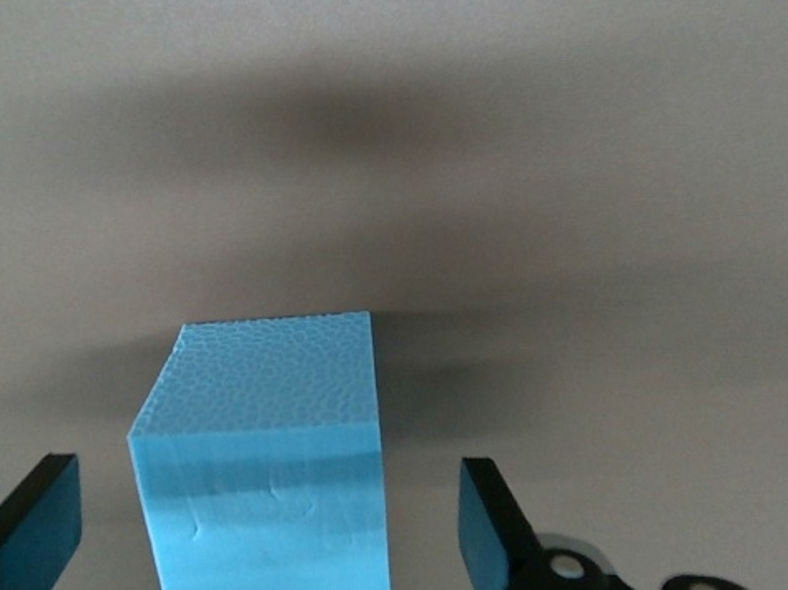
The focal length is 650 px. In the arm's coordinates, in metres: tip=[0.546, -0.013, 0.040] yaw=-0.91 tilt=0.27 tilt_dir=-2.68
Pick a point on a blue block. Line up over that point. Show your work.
Blue block: pixel (253, 436)
Spot straight below the gripper: (272, 470)
Gap right in the picture ≈ -0.002 m
Gap up in the picture ≈ 0.018 m
Picture right, in the arm's axes = (cos(yaw), sin(yaw)) = (cos(-0.91), sin(-0.91)) = (0.614, -0.790)
Picture up, in the arm's axes = (-sin(yaw), cos(yaw)) = (0.790, 0.614)
Move = gap right * picture right + gap up * picture up = -0.002 * (0.614, -0.790) + 0.018 * (0.790, 0.614) = (0.013, 0.013) m
New position = tip + move = (0.546, -0.013) + (0.013, 0.013) = (0.559, 0.000) m
Distance to move = sqrt(0.013^2 + 0.013^2) = 0.018 m
Lined up to begin with (within 0.02 m)? 0.018 < 0.02, so yes
